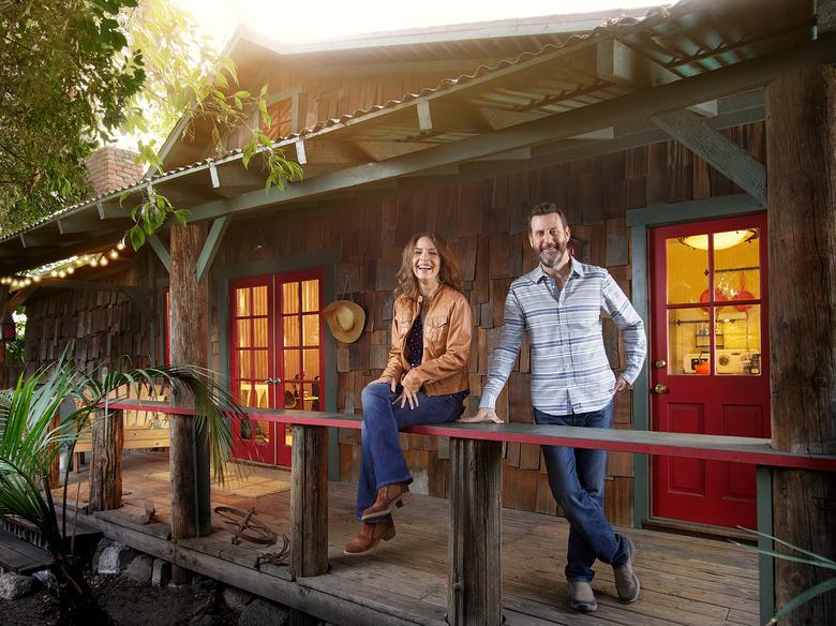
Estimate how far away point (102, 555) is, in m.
4.422
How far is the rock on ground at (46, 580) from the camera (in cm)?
434.4
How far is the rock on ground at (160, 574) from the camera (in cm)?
397.5
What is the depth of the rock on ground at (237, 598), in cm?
355.1
